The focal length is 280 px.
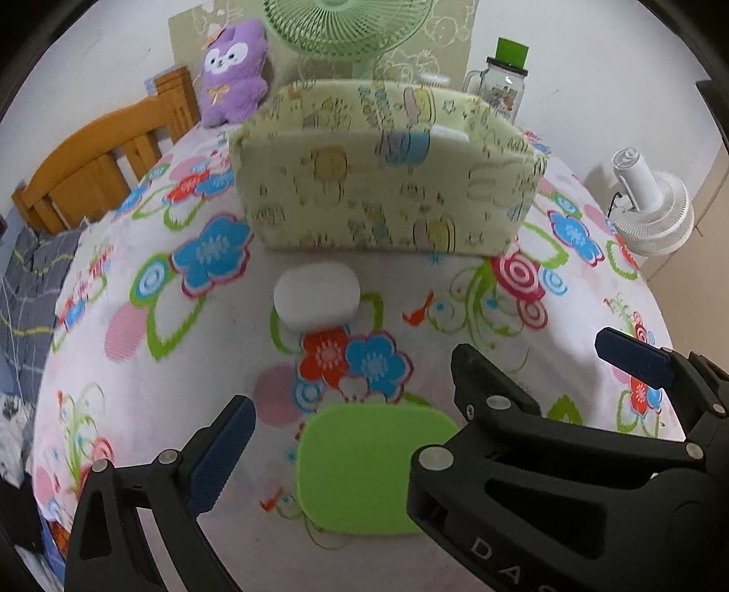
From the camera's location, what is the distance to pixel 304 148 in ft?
0.41

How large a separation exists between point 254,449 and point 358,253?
0.15 meters

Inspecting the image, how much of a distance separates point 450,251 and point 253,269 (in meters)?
0.15

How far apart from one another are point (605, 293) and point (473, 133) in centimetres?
20.6

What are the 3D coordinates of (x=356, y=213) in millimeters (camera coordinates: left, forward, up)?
(8, 171, 67)

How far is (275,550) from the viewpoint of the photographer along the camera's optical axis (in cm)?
10.7

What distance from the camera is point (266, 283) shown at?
193 millimetres

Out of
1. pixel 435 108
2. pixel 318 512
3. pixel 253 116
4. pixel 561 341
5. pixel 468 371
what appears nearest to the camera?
pixel 468 371

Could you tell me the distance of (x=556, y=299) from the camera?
19.7 cm

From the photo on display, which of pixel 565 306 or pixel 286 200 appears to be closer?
pixel 286 200

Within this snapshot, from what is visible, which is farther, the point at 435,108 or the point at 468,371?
the point at 435,108

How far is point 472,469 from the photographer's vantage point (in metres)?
0.05

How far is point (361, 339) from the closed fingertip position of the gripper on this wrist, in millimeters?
48

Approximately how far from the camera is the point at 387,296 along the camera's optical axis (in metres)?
0.19

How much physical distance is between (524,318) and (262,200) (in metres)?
0.20

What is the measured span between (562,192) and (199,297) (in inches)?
17.46

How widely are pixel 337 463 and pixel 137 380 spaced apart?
156 millimetres

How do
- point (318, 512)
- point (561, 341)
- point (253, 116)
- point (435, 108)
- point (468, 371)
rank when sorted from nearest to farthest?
1. point (468, 371)
2. point (318, 512)
3. point (253, 116)
4. point (561, 341)
5. point (435, 108)

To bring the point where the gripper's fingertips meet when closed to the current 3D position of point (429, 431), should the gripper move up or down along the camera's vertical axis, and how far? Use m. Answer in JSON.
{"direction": "down", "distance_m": 0.026}

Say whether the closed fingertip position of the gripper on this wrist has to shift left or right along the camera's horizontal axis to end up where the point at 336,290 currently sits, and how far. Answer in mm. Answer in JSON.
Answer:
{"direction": "left", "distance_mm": 19}

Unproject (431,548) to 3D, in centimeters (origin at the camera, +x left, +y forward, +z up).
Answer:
(-3.5, 11.2, -12.5)

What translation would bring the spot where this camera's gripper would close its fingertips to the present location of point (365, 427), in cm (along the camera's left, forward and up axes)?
(0.1, 0.9, -2.2)

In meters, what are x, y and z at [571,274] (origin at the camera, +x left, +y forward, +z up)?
(-0.192, 0.212, 0.041)

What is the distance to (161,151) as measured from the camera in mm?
456

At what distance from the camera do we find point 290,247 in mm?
201

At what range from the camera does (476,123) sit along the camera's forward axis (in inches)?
8.16
